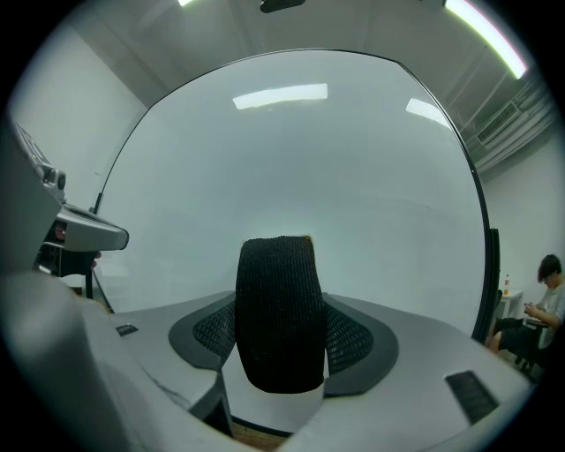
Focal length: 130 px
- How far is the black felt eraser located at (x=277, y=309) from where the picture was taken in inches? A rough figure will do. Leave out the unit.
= 3
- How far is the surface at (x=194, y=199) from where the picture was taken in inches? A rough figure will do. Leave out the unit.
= 6
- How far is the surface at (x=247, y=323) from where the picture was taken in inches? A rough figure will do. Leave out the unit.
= 3
